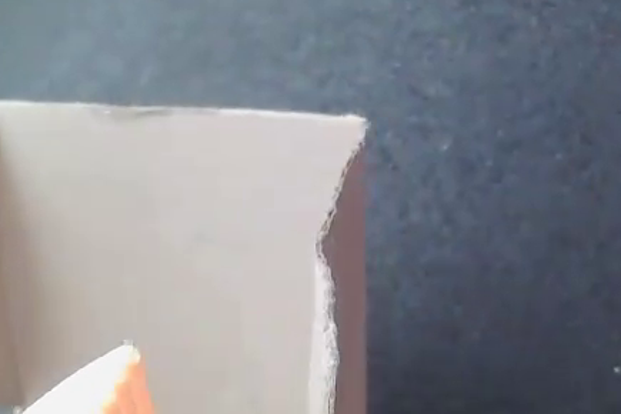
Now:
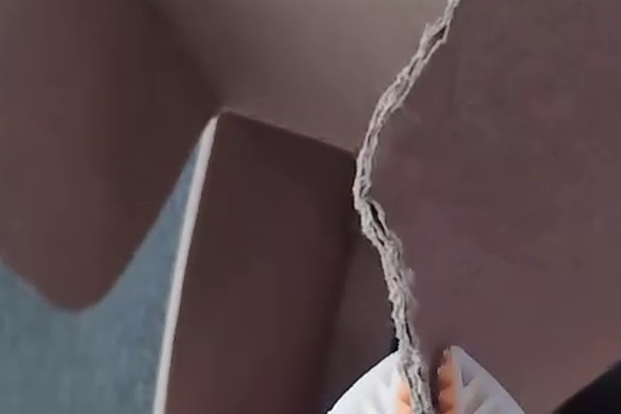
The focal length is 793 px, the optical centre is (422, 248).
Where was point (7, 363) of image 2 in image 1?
out of view
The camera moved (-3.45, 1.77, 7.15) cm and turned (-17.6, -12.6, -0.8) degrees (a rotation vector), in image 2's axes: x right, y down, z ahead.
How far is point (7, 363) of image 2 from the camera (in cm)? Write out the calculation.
Same point in image 1: out of view, so can't triangulate
Depth by eye ≈ 51.1 cm
